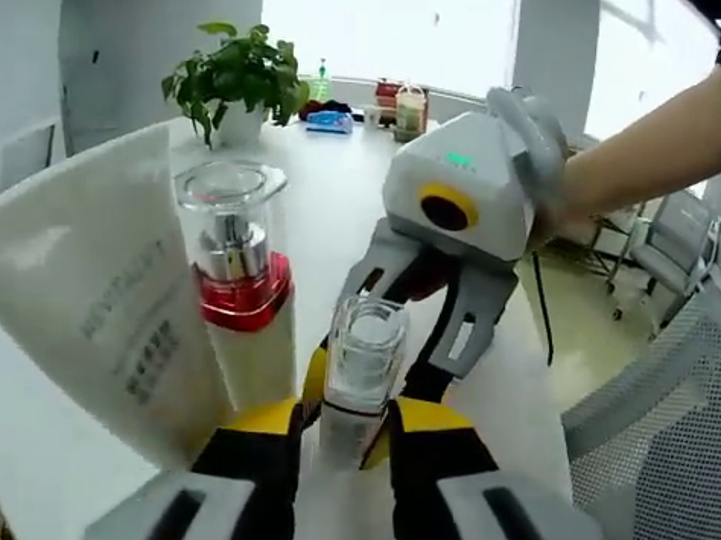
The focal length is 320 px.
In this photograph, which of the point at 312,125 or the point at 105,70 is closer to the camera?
the point at 312,125

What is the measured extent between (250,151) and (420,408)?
739 mm

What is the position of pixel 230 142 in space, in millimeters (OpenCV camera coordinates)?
(-337, -333, 741)

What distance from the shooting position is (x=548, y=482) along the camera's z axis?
16.4 cm

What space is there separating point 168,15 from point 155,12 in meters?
0.152

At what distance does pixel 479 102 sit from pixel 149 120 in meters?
2.675

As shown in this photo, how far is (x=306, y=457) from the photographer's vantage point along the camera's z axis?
177 millimetres

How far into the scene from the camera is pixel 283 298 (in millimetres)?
120

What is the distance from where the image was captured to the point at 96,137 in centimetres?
217.4

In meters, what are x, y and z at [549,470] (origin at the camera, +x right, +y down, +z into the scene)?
(0.143, 0.149, 0.172)

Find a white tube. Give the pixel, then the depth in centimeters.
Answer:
(88,318), 4.3 centimeters

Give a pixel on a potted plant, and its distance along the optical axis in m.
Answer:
(241, 75), 0.600 m

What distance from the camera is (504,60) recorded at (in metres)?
1.736

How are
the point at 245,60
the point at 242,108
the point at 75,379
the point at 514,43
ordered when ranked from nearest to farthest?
1. the point at 75,379
2. the point at 245,60
3. the point at 242,108
4. the point at 514,43

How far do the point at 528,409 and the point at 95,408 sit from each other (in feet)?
0.897

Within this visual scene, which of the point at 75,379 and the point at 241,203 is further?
the point at 241,203

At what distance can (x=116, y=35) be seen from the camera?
5.303 feet

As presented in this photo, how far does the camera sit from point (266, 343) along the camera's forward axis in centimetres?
11.6

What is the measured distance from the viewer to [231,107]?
66.5 cm

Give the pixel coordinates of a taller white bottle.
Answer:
[244,294]
